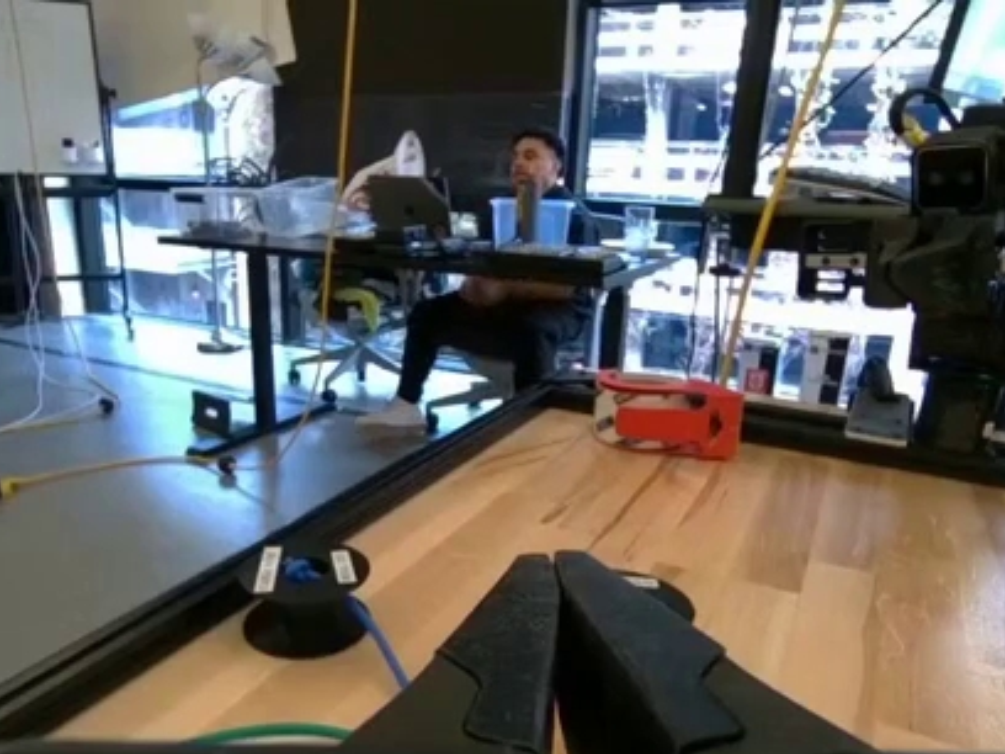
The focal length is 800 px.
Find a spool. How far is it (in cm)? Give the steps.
Position in the image: (301, 624)
Endpoints: (304, 545), (304, 659)
Span in pixels = 659 - 545 = 114 px
Physical span ≈ 6.2 cm
Distance from the camera = focal length * physical span / span in pixels = 800 * 6.2 / 114 = 43.5 cm
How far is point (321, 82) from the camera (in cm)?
391.3
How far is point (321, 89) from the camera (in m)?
3.92
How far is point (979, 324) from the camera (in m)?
0.63
